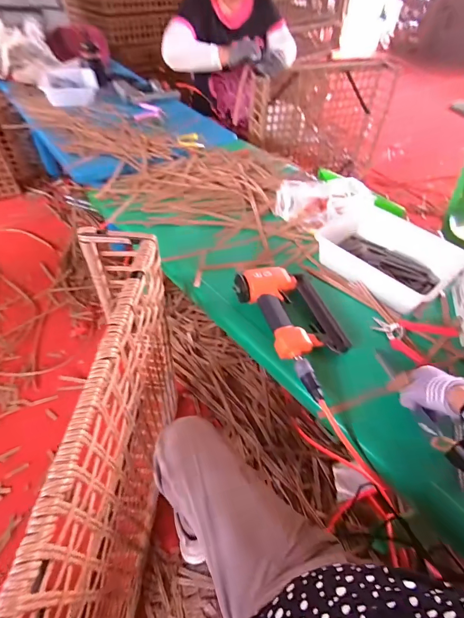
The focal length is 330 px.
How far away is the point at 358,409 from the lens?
0.55m

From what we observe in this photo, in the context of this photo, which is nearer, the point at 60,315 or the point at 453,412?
the point at 453,412

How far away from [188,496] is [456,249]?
69.8 centimetres

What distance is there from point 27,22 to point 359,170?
166.0cm

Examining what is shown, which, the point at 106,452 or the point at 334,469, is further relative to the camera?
the point at 334,469

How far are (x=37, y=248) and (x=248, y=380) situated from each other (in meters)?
1.10

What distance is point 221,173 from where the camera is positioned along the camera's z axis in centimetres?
100.0

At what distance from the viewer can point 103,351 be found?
16.53 inches

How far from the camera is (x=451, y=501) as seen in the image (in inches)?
18.30

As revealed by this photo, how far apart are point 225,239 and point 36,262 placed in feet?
3.31

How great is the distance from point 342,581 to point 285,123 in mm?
1671

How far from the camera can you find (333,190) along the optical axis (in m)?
0.86

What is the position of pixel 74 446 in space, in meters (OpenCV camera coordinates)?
(-0.162, 0.141, 0.344)

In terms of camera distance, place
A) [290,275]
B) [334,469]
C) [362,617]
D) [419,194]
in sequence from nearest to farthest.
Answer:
[362,617]
[290,275]
[334,469]
[419,194]

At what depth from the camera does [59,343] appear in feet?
3.82

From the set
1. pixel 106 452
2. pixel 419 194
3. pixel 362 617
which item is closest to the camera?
pixel 362 617

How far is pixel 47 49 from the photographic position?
1481 millimetres

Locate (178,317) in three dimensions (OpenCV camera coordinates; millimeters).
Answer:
(-198, 31, 1250)

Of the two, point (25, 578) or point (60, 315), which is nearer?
point (25, 578)

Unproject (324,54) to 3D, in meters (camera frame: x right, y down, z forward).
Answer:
(0.625, -1.714, 2.256)

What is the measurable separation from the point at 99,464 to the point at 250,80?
5.011ft

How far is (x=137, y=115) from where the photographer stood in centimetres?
129.8

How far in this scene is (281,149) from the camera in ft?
5.38
